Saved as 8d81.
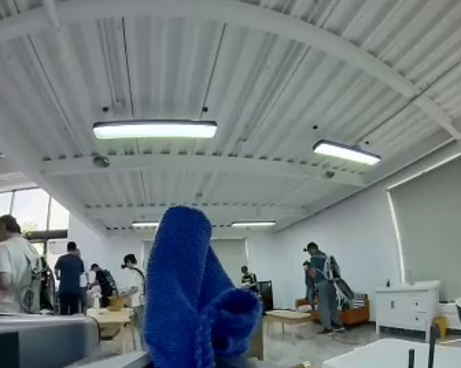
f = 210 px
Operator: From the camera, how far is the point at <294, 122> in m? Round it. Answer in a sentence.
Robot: I'd estimate 2.6 m.
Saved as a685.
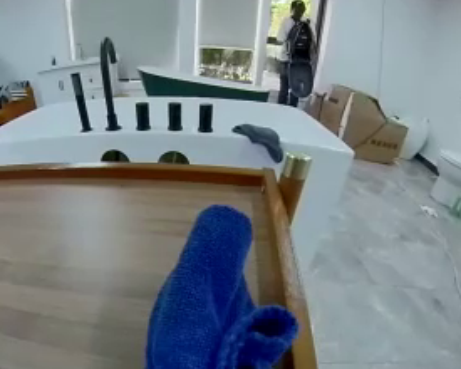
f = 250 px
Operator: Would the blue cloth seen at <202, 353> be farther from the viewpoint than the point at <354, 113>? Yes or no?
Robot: No
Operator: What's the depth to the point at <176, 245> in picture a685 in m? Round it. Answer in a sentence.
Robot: I'd say 0.2 m.
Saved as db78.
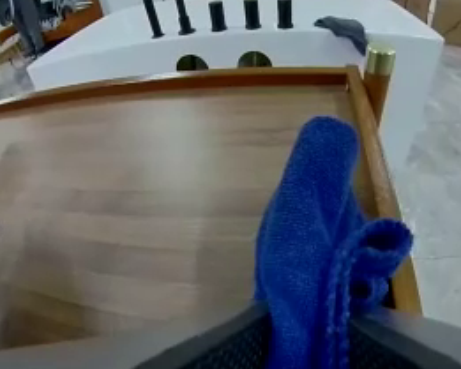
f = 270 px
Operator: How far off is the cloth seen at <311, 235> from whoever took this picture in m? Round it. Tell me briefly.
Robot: 0.1 m or so.
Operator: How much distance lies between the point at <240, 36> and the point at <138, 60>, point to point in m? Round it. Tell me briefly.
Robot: 0.3 m or so.
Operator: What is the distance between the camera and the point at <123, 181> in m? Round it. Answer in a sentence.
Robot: It's roughly 0.2 m from the lens.
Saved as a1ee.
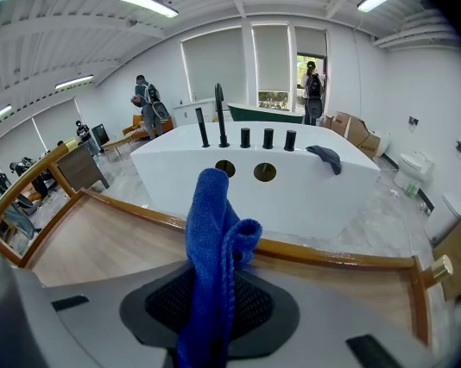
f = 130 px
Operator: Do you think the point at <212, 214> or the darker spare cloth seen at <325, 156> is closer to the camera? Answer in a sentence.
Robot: I'd say the point at <212, 214>.
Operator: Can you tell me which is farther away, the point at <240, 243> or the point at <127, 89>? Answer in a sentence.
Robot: The point at <127, 89> lies farther out.
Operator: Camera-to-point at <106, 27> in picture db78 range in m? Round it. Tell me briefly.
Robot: Estimated at 1.1 m.
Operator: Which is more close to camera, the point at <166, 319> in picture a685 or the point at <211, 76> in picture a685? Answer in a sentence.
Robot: It's the point at <166, 319> in picture a685.
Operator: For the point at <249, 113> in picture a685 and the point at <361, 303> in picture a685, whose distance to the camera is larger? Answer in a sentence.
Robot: The point at <249, 113> in picture a685 is more distant.
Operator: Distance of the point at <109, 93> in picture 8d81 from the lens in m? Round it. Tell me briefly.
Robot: Approximately 1.8 m.
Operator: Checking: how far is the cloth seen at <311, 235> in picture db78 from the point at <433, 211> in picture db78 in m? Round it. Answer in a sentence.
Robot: That's roughly 1.0 m.
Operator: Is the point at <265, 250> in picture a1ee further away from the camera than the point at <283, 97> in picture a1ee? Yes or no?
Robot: No
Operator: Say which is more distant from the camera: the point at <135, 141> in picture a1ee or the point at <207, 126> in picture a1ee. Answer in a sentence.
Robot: The farther one is the point at <135, 141> in picture a1ee.
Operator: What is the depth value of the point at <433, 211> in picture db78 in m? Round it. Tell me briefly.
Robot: 0.8 m, roughly.
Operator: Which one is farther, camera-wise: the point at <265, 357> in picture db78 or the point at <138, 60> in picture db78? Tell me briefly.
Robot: The point at <138, 60> in picture db78, I'd say.
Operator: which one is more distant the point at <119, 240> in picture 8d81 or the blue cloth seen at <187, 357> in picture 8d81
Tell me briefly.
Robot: the point at <119, 240> in picture 8d81
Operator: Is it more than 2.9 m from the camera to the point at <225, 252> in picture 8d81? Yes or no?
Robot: Yes
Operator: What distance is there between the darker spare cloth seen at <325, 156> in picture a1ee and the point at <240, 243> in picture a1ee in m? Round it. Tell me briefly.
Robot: Straight line: 0.6 m.
